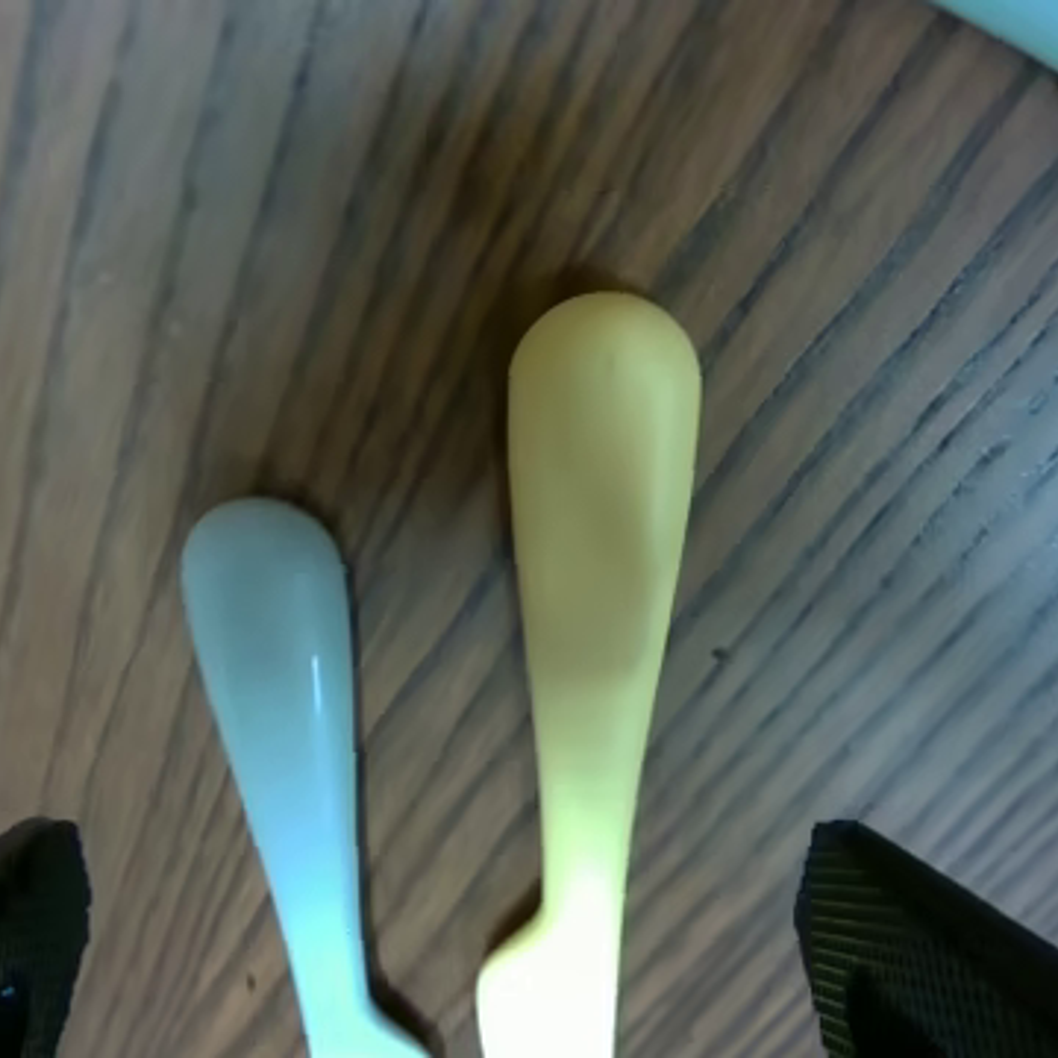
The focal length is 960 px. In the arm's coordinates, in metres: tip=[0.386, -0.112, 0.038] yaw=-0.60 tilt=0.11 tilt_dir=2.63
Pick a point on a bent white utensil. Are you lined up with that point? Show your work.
Bent white utensil: at (263, 568)
Going straight down, the gripper lands at: (461, 636)
Offset right in the picture ~ -0.025 m
Offset up in the picture ~ 0.013 m
Picture right, in the arm's axes = (cos(yaw), sin(yaw)) = (cos(-0.60), sin(-0.60)) = (0.825, -0.565)
Picture up, in the arm's axes = (-sin(yaw), cos(yaw)) = (0.565, 0.825)
Move = offset right * picture right + offset up * picture up = -0.025 * (0.825, -0.565) + 0.013 * (0.565, 0.825) = (-0.013, 0.025) m
Target = tip + move = (0.386, -0.112) + (-0.013, 0.025) = (0.373, -0.087) m
Distance to move = sqrt((-0.013)**2 + 0.025**2) = 0.028 m
Lined up (within 0.02 m)? 0.028 >= 0.02, so no
